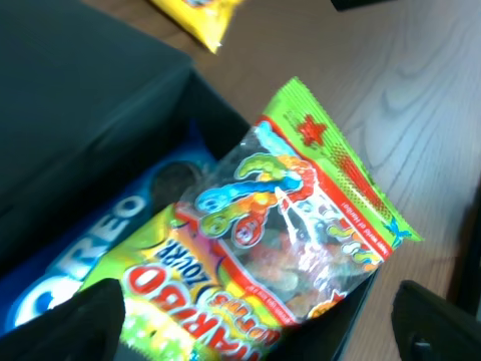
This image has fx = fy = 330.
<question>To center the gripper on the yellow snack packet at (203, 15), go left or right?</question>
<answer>left</answer>
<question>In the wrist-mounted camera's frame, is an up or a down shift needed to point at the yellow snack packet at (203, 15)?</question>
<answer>up</answer>
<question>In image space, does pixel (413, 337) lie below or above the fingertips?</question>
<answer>below</answer>
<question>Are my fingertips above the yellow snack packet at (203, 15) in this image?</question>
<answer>no</answer>
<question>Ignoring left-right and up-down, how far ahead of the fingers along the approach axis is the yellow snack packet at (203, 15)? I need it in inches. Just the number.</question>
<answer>9.5</answer>
